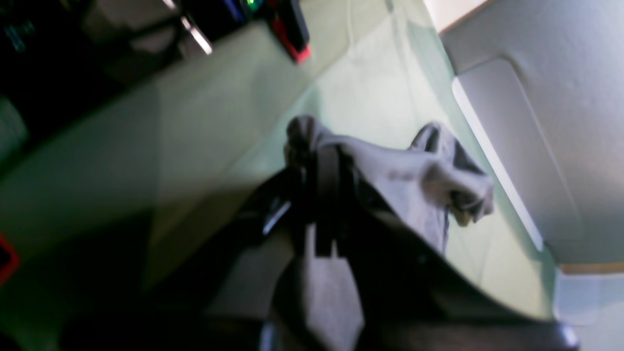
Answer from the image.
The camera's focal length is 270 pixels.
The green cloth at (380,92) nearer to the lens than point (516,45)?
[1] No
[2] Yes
[2] Yes

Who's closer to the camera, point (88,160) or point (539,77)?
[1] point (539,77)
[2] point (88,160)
[2] point (88,160)

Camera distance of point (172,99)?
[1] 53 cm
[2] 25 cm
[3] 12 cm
[2] 25 cm

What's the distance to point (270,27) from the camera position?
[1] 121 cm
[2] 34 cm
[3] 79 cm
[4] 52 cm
[2] 34 cm

